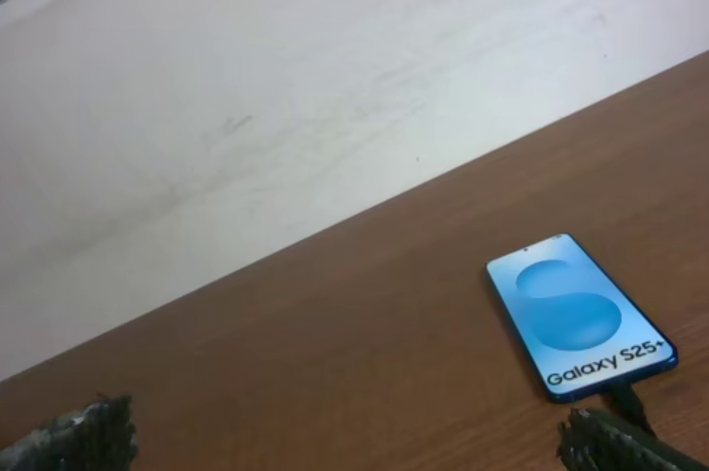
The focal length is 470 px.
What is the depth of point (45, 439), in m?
0.069
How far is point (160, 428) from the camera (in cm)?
42.3
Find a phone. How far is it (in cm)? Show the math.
Pixel: (594, 340)
Edge pixels: (525, 343), (623, 293)
Apparent size = √((623 − 525)² + (343 − 293)²) = 110 px
True size ≈ 7.4 cm
Depth = focal length × true size / apparent size = 470 × 7.4 / 110 = 31.6 cm
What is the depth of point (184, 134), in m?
0.562
